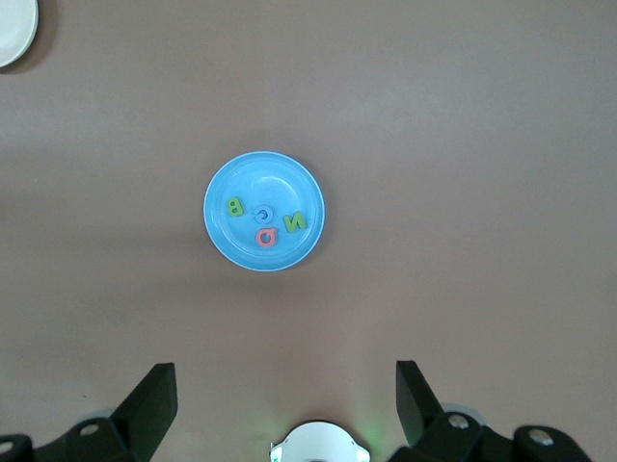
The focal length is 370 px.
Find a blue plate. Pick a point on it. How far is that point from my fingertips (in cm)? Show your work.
Where the fingertips would meet: pixel (286, 368), depth ~ 16.4 cm
Blue plate: pixel (264, 209), depth ~ 62.2 cm
Forward = object depth - fingertip depth = 62.2 - 16.4 = 45.8 cm
Right of the fingertips ~ -6.6 cm
Down from the fingertips ~ -9.8 cm
Straight-line distance = sqrt(forward**2 + right**2 + down**2) = sqrt(45.8**2 + (-6.6)**2 + (-9.8)**2) = 47.3 cm
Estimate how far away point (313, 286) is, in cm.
65.3
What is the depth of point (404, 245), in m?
0.632
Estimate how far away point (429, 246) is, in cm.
63.0
